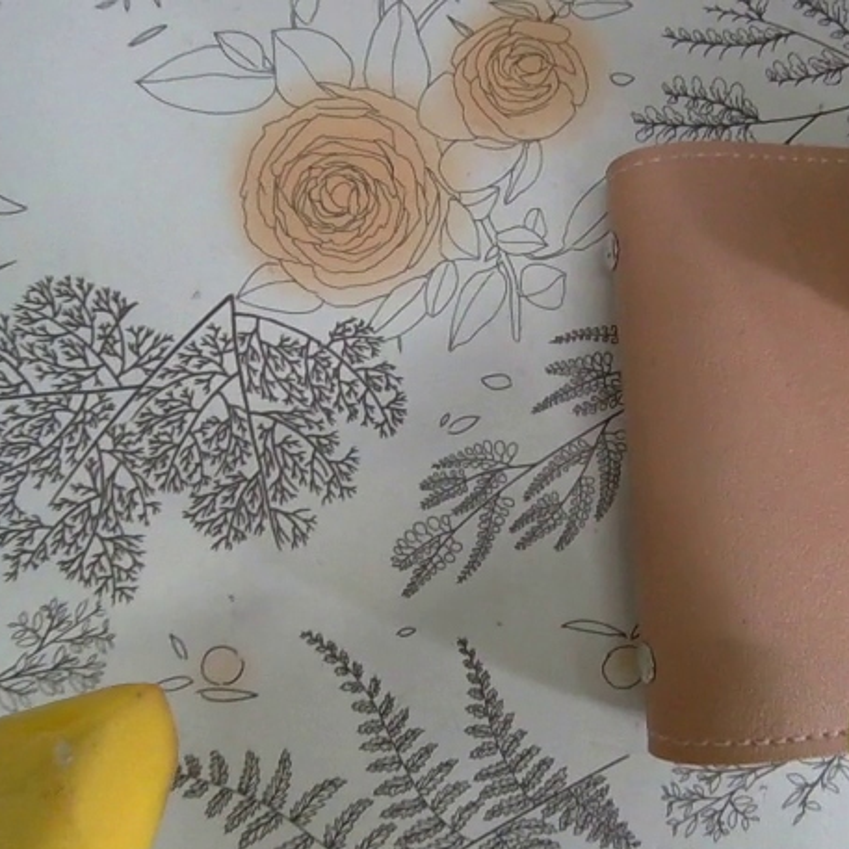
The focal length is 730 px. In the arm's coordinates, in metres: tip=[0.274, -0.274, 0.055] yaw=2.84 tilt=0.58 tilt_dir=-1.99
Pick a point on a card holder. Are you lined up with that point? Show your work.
Card holder: pixel (840, 511)
Spot straight below the gripper: (495, 659)
Error right in the image ≈ 0.059 m
Error up in the image ≈ 0.026 m
Image right, in the arm's axes = (cos(yaw), sin(yaw)) = (cos(2.84), sin(2.84)) = (-0.955, 0.297)
Image up, in the arm's axes = (-sin(yaw), cos(yaw)) = (-0.297, -0.955)
Move = error right × image right + error up × image up = 0.059 × (-0.955, 0.297) + 0.026 × (-0.297, -0.955) = (-0.064, -0.007) m
Goal = tip + move = (0.274, -0.274) + (-0.064, -0.007) = (0.210, -0.281) m
Length of the move = √((-0.064)² + (-0.007)²) = 0.064 m
Lined up (within 0.02 m)? 0.064 ≥ 0.02, so no
